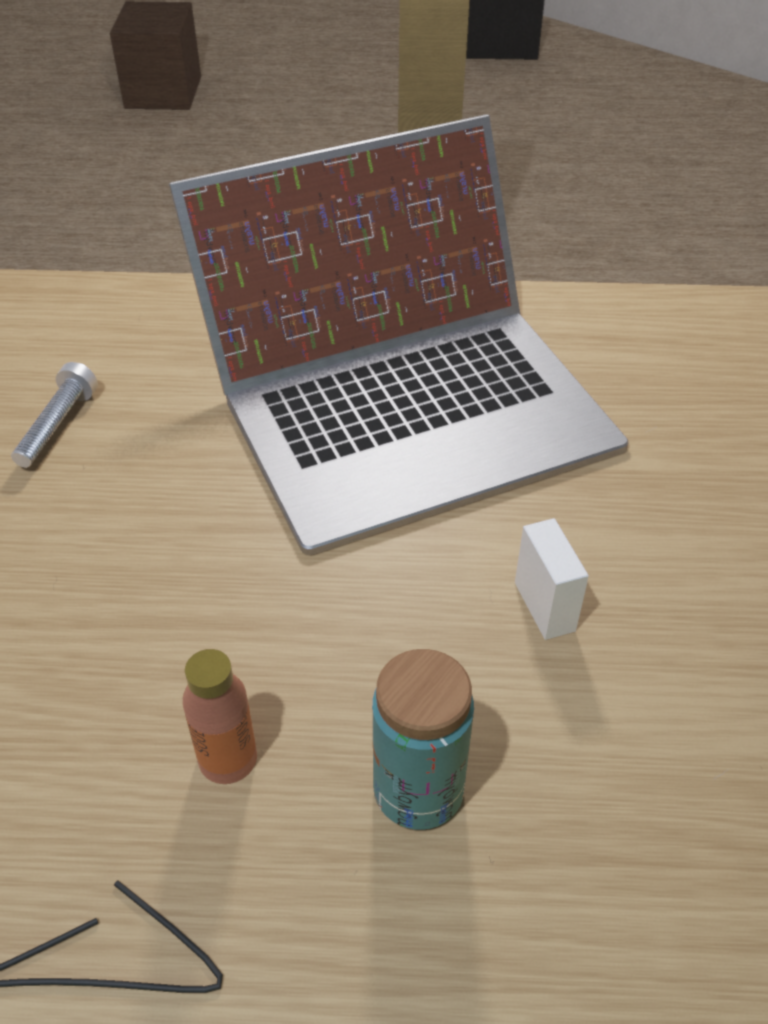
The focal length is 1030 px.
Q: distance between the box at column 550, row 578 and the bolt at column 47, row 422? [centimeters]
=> 49.3 cm.
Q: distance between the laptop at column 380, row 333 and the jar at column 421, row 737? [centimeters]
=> 53.0 cm.
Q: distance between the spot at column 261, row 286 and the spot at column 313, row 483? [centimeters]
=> 21.0 cm.
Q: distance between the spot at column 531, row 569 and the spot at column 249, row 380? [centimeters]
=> 36.2 cm.
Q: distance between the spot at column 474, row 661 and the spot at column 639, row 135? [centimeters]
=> 289.0 cm.
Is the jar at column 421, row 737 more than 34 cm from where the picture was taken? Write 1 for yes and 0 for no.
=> 1
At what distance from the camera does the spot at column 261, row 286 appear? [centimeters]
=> 99.6 cm.
